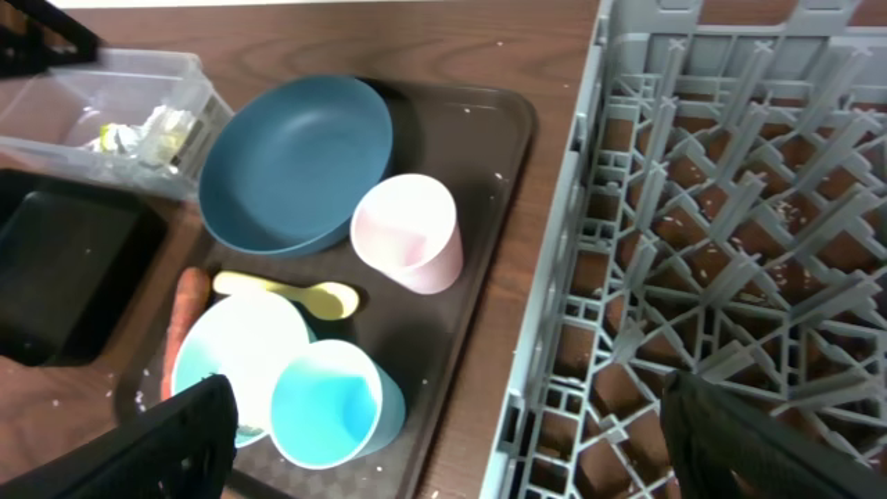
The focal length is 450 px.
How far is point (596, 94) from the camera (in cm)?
33.9
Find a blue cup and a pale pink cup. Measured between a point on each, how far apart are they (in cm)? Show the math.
Blue cup: at (337, 399), depth ≈ 34.5 cm
Pale pink cup: at (405, 223), depth ≈ 36.0 cm
Gap in the image plane ≈ 14.5 cm
Depth gap = 36.0 − 34.5 = 1.5 cm
Distance = √(gap in the image plane² + depth gap²) = √(14.5² + 1.5²) = 14.6 cm
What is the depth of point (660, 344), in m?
0.313
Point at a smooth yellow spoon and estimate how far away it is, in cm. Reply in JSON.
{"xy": [330, 298], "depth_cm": 39.1}
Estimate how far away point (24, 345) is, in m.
0.466
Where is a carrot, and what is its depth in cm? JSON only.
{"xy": [191, 290], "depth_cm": 41.4}
